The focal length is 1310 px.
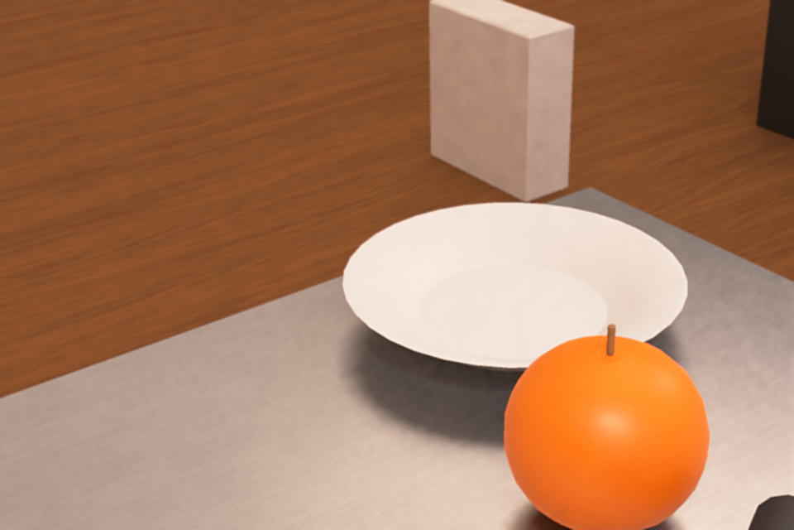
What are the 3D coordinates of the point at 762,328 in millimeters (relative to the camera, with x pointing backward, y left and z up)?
(-535, -149, -26)

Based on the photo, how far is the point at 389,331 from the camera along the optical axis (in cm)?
50.3

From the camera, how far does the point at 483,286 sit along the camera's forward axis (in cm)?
56.3

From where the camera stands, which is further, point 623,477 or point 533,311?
point 533,311

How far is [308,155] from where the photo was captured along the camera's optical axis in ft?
9.97

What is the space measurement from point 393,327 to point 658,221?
0.17 m

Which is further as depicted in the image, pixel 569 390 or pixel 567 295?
pixel 567 295

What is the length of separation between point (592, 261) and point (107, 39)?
346.0cm

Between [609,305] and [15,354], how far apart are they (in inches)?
75.13

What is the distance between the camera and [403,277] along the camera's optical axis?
560 mm

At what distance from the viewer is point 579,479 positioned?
39.3 centimetres

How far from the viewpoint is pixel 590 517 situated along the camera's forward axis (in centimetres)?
39.9

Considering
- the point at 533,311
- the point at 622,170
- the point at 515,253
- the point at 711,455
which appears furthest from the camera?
the point at 622,170

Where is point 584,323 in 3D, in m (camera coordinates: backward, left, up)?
(-0.534, -0.076, -0.024)

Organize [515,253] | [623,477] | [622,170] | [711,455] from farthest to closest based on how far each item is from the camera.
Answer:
[622,170]
[515,253]
[711,455]
[623,477]

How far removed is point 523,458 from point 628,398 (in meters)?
0.04

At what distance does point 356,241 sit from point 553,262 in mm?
2073

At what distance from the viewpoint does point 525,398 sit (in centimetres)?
40.8

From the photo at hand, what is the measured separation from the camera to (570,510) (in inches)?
15.77

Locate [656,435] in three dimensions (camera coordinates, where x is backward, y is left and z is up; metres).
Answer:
(-0.391, -0.077, -0.051)

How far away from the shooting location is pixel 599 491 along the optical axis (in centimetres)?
39.2

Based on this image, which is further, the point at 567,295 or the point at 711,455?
the point at 567,295

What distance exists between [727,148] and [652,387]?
2.72m
